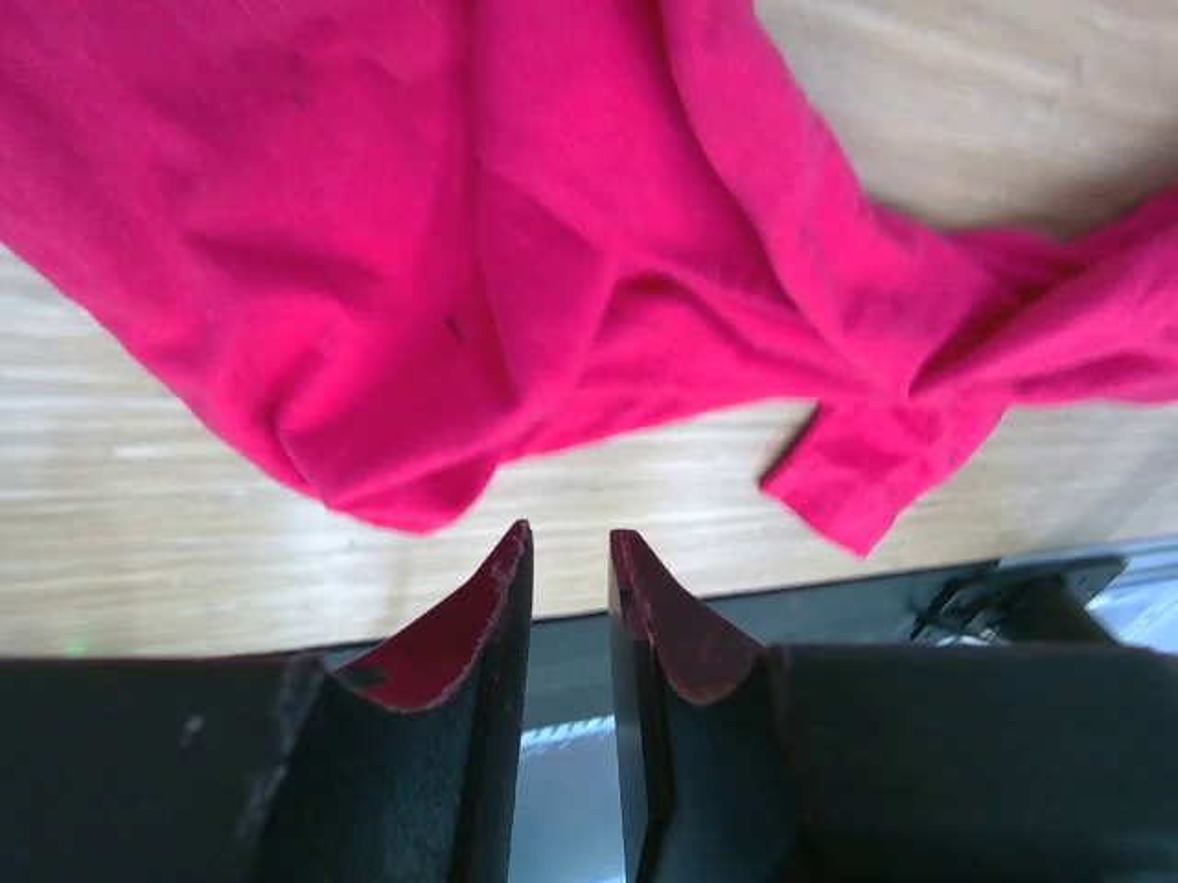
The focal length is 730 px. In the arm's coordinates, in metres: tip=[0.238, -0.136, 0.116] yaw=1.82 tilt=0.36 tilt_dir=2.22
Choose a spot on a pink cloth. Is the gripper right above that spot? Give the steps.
Pink cloth: pixel (424, 243)
Spot straight below the gripper: (487, 339)
Offset right in the image ≈ -0.010 m
Offset up in the image ≈ 0.017 m
Image right, in the arm's axes = (cos(yaw), sin(yaw)) = (cos(1.82), sin(1.82)) = (-0.247, 0.969)
Image up, in the arm's axes = (-sin(yaw), cos(yaw)) = (-0.969, -0.247)
Move = offset right · image right + offset up · image up = -0.010 · (-0.247, 0.969) + 0.017 · (-0.969, -0.247) = (-0.014, -0.014) m
Goal = tip + move = (0.238, -0.136) + (-0.014, -0.014) = (0.224, -0.150) m
Distance to move = √((-0.014)² + (-0.014)²) = 0.01980 m
Lined up (within 0.02 m)? 0.01980 < 0.02, so yes
